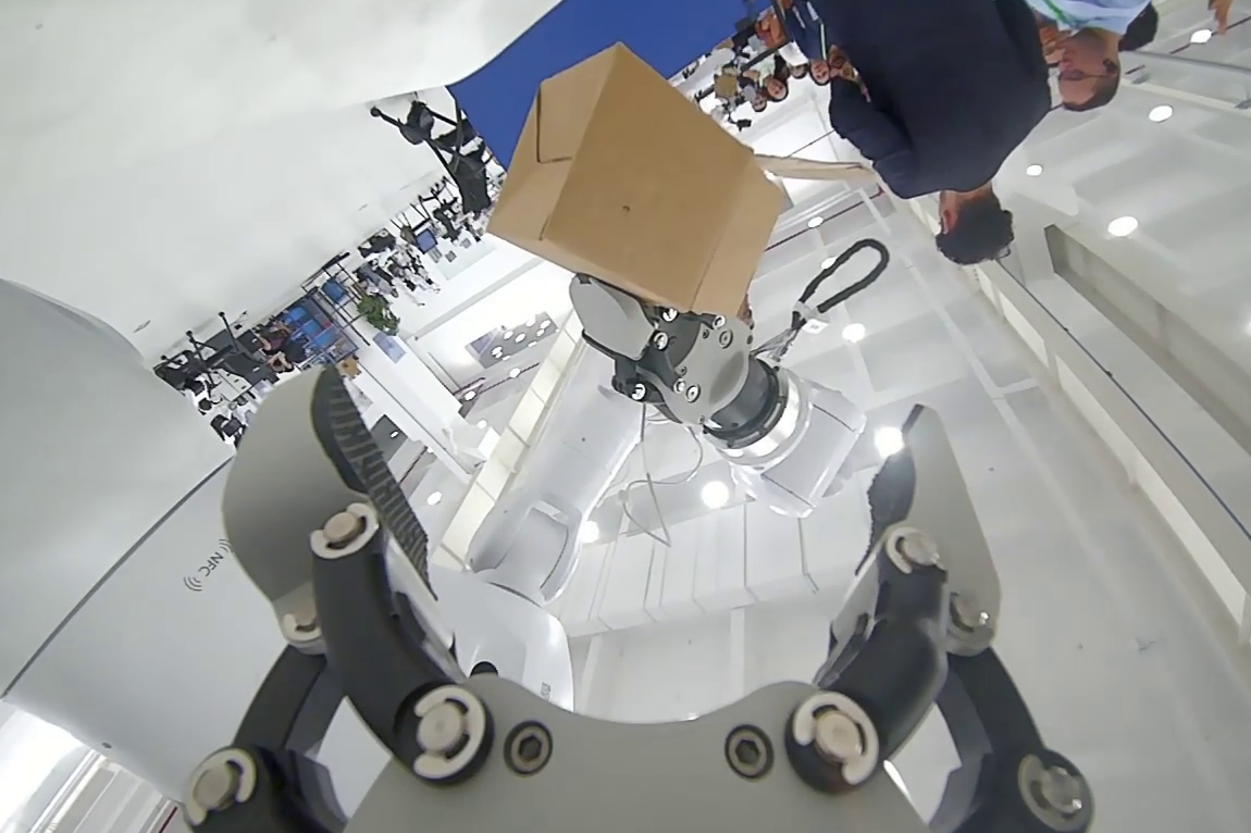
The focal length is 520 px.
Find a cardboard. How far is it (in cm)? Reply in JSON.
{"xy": [631, 188], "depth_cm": 20.6}
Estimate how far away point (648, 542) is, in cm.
636.7
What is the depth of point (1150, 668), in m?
3.703
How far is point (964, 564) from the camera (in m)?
0.082
